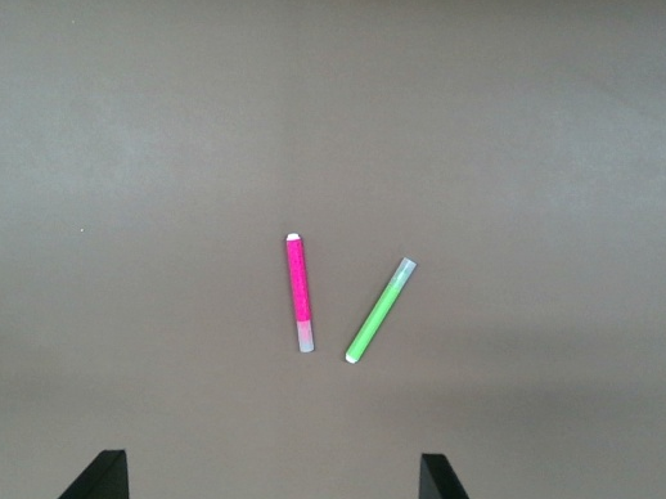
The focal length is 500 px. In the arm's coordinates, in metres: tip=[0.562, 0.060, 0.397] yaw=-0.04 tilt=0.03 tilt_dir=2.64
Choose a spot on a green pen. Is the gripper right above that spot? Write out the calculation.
Green pen: pixel (406, 266)
Going straight down, the gripper lands at: (308, 302)
Error right in the picture ≈ 0.108 m
Error up in the picture ≈ 0.039 m
Picture right, in the arm's axes = (cos(yaw), sin(yaw)) = (cos(-0.04), sin(-0.04)) = (0.999, -0.040)
Picture up, in the arm's axes = (-sin(yaw), cos(yaw)) = (0.040, 0.999)
Move = error right * picture right + error up * picture up = 0.108 * (0.999, -0.040) + 0.039 * (0.040, 0.999) = (0.109, 0.035) m
Target = tip + move = (0.562, 0.060) + (0.109, 0.035) = (0.671, 0.095) m
Length of the move = sqrt(0.109^2 + 0.035^2) = 0.114 m
Lined up (within 0.02 m)? 0.114 >= 0.02, so no
